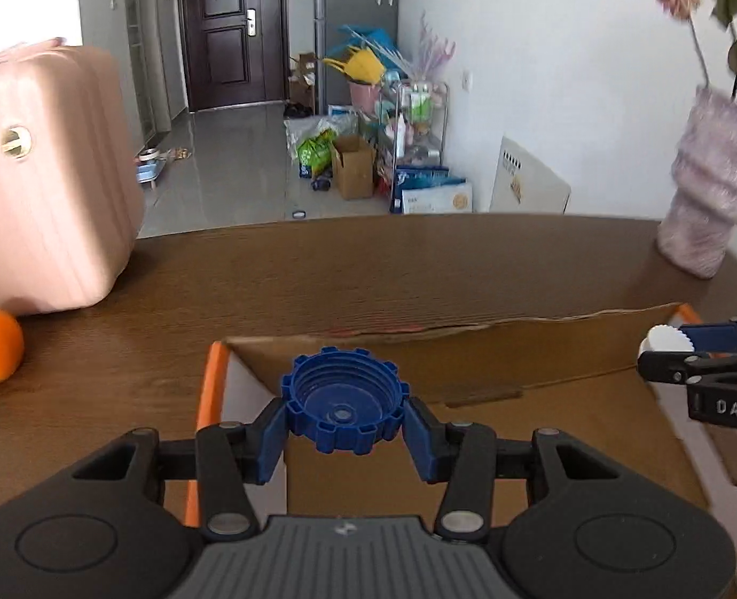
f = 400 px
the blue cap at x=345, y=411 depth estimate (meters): 0.153
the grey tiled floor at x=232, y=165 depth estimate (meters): 2.581
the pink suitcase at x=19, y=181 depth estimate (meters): 0.206
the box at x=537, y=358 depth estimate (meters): 0.247
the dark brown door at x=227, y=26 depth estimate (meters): 3.344
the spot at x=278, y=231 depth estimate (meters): 0.417
